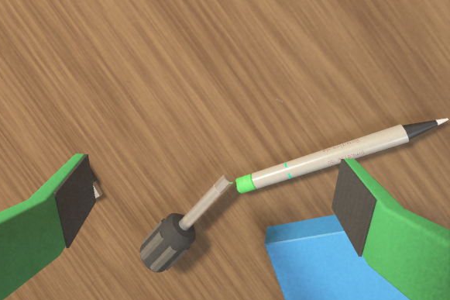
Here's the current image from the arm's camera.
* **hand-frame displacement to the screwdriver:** left: 2.2 cm, then down: 8.1 cm, then forward: 6.2 cm
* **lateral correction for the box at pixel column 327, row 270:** right
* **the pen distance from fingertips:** 9.5 cm
